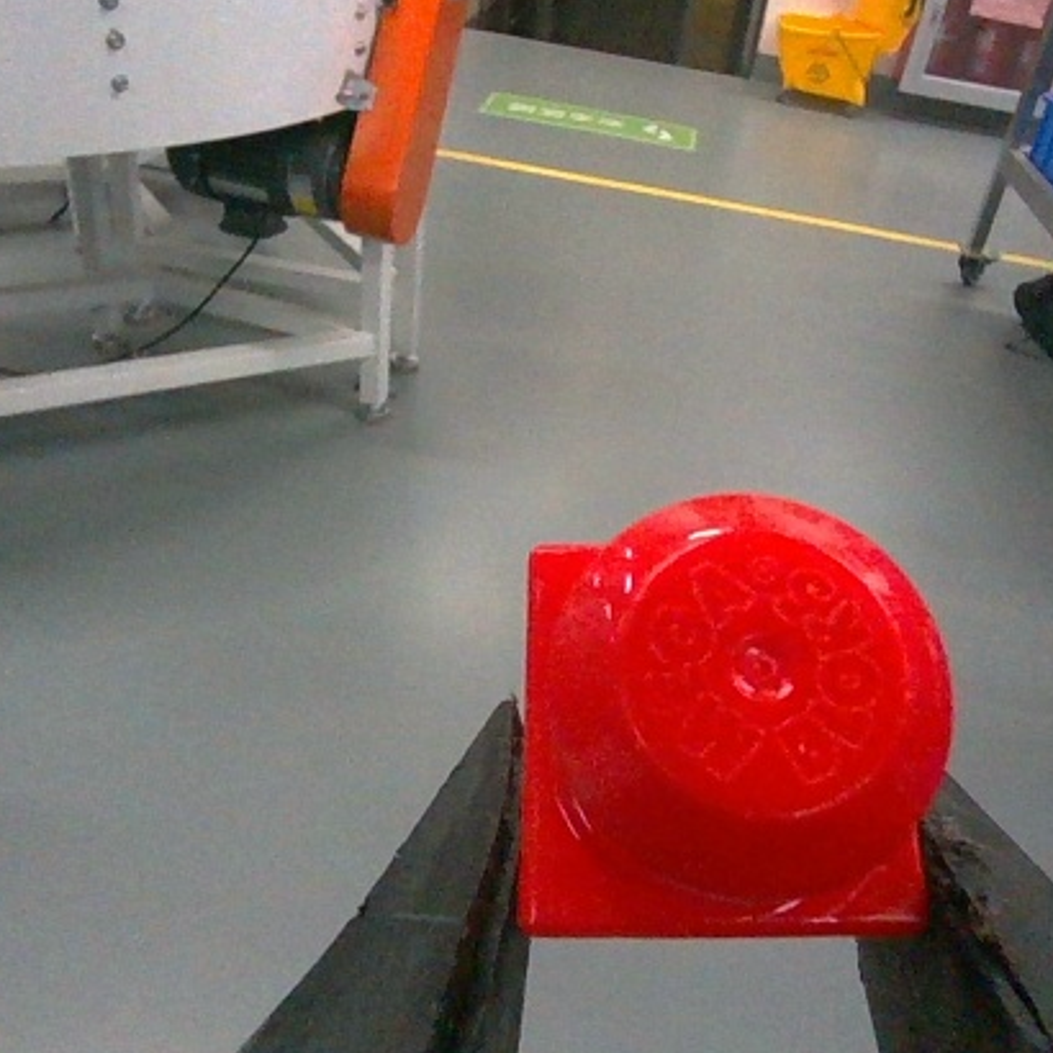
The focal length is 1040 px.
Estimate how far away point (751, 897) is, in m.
0.07
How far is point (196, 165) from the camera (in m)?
1.54
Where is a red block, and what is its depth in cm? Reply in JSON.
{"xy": [738, 730], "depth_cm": 6.8}
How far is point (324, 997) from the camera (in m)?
0.07
